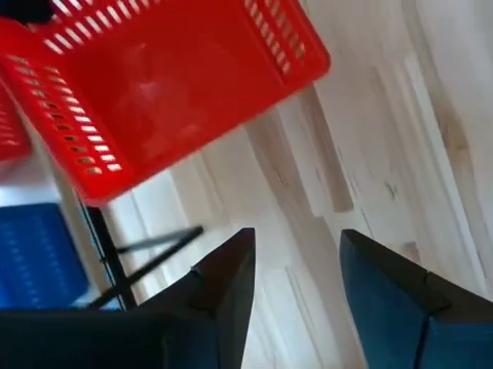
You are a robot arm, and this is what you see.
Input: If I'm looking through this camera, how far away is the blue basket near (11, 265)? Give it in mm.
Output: In this image, the depth of the blue basket near (11, 265) is roughly 261mm.
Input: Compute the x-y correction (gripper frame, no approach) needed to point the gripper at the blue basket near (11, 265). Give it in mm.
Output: The planar move that aligns the end effector with the blue basket near (11, 265) is 218mm left and 92mm down.
